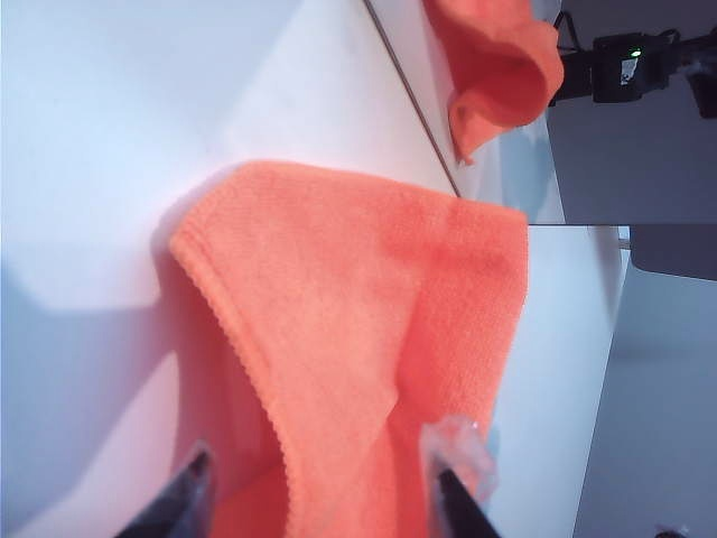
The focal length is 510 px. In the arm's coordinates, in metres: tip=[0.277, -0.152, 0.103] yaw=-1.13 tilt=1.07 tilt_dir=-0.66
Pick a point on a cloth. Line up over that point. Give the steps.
Cloth: pixel (501, 50)
Going straight down, the gripper lands at: (83, 393)
Gap right in the image ≈ 0.223 m
Gap up in the image ≈ 0.146 m
Image right, in the arm's axes = (cos(yaw), sin(yaw)) = (cos(-1.13), sin(-1.13)) = (0.427, -0.904)
Image up, in the arm's axes = (-sin(yaw), cos(yaw)) = (0.904, 0.427)
Move = gap right × image right + gap up × image up = 0.223 × (0.427, -0.904) + 0.146 × (0.904, 0.427) = (0.227, -0.139) m
Goal = tip + move = (0.277, -0.152) + (0.227, -0.139) = (0.504, -0.291) m
Length of the move = √(0.227² + (-0.139)²) = 0.266 m
Already lined up (within 0.02 m)? 0.266 ≥ 0.02, so no
